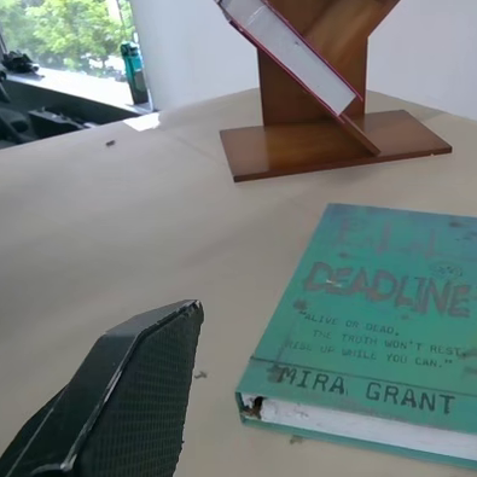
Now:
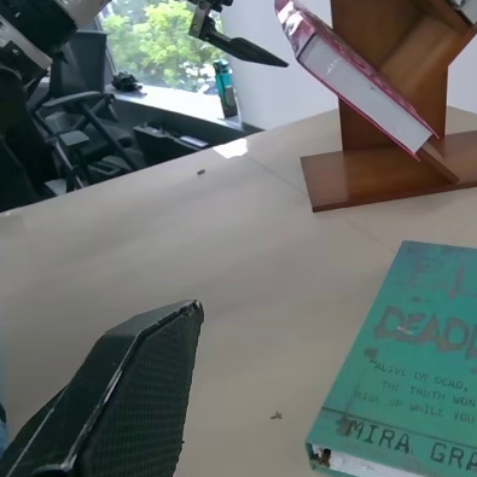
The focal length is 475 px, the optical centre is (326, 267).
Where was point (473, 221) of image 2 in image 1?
[395, 189]
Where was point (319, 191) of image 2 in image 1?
[240, 162]
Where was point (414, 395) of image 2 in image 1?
[346, 341]
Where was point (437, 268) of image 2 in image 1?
[363, 227]
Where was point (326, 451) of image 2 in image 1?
[258, 400]
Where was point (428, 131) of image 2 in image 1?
[352, 92]
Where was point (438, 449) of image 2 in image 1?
[373, 388]
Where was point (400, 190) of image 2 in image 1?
[322, 160]
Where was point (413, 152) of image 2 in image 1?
[337, 114]
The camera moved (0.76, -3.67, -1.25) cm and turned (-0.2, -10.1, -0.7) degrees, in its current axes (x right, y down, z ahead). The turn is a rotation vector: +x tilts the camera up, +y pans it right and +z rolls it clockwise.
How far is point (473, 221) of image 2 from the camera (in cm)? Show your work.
Match in image 1: (395, 189)
Lens distortion: small
With the camera's turn undone = (395, 189) rotated by (0.2, 10.1, 0.7) degrees = (485, 185)
Parallax in y = 185 − 221 = -36 px
Pixels from centre = 185 − 267 = -82 px
Depth = (focal length × move down − pixels from centre × move ahead) ÷ parallax = (475 × (-3.67) − (-82) × (-1.25)) ÷ (-36) = (-1743.25 − 102.5) ÷ (-36) = -1845.75 ÷ (-36) = 51.3 cm
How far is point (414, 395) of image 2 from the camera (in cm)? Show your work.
Match in image 1: (346, 341)
Lens distortion: small
With the camera's turn undone = (346, 341) rotated by (0.2, 10.1, 0.7) degrees = (430, 342)
Parallax in y = 342 − 395 = -53 px
Pixels from centre = 342 − 267 = 75 px
Depth = (focal length × move down − pixels from centre × move ahead) ÷ parallax = (475 × (-3.67) − 75 × (-1.25)) ÷ (-53) = (-1743.25 − (-93.75)) ÷ (-53) = -1649.5 ÷ (-53) = 31.1 cm
